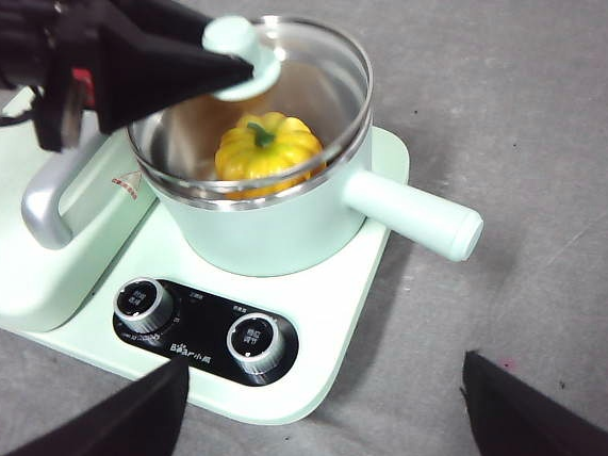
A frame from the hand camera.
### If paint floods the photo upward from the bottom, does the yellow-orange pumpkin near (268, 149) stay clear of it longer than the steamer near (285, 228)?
yes

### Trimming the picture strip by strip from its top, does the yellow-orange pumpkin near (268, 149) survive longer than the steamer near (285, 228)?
no

